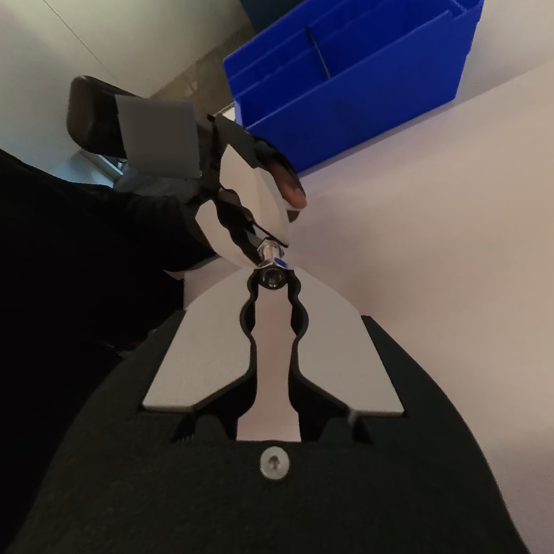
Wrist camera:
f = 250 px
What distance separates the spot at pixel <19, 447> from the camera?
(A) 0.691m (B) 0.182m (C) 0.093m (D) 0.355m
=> (B)
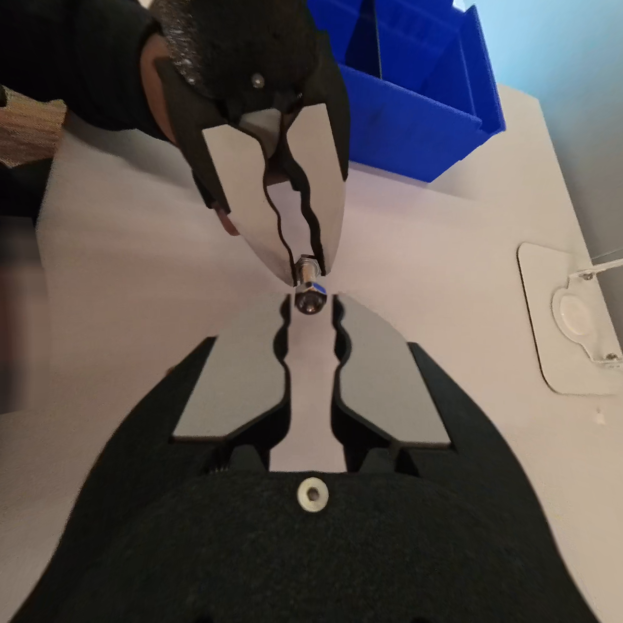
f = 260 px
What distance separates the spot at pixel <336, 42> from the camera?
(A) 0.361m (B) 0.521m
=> (A)
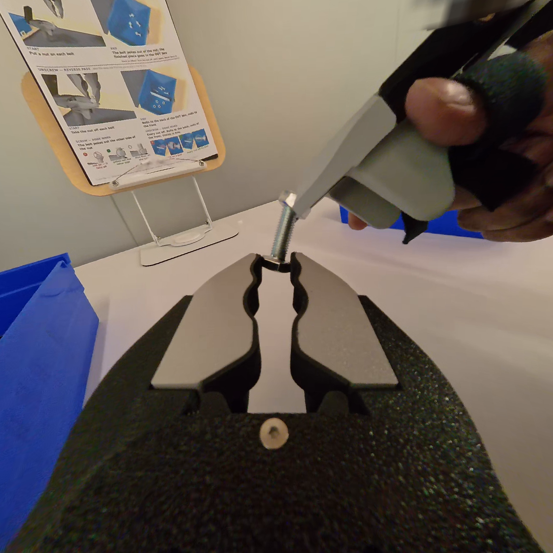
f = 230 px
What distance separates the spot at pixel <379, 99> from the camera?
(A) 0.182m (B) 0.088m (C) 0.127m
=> (B)
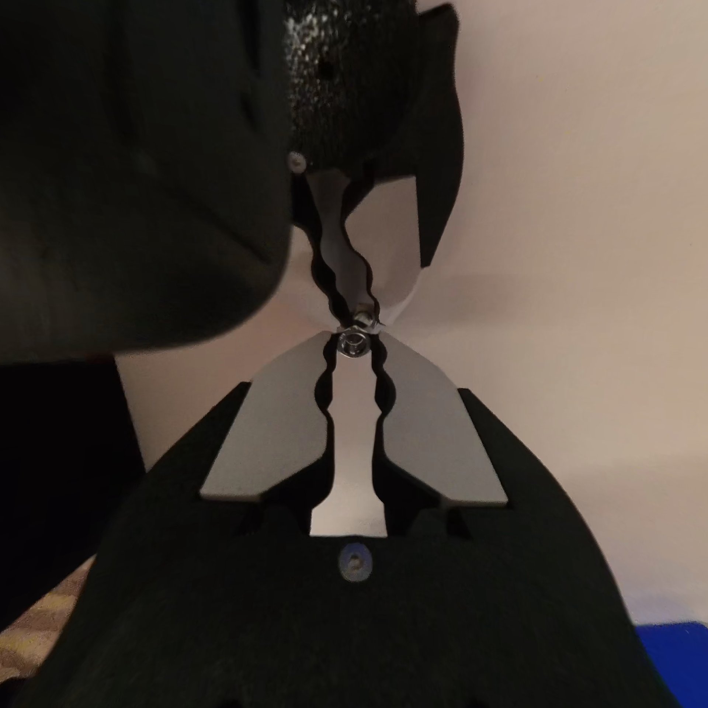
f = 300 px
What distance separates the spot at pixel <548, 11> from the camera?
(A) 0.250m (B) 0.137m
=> (B)
